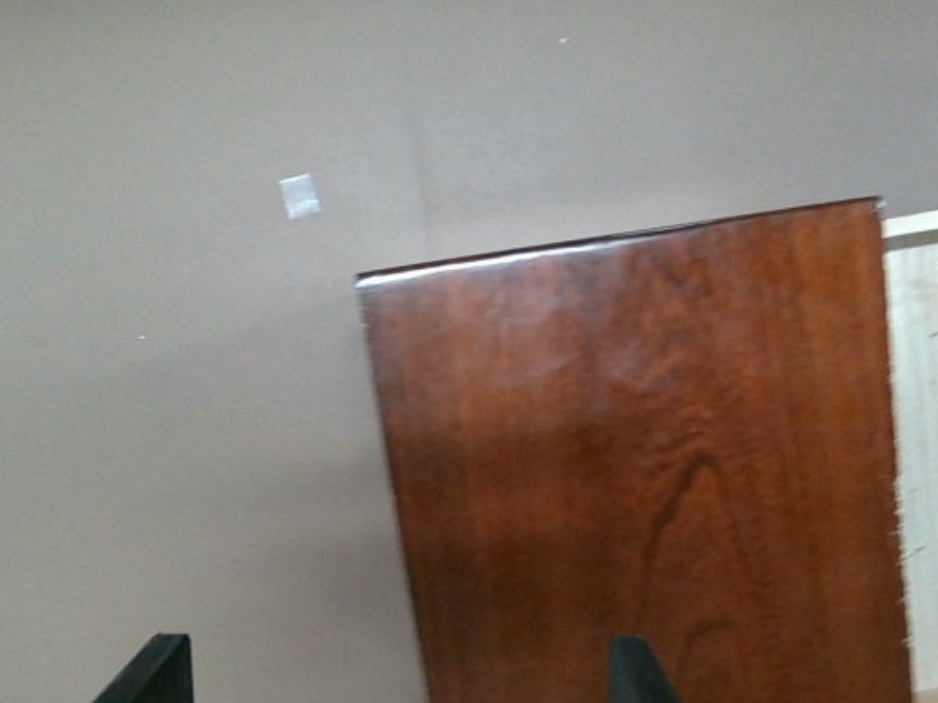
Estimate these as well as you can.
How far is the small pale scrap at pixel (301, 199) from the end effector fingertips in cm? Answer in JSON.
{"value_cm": 44.4}
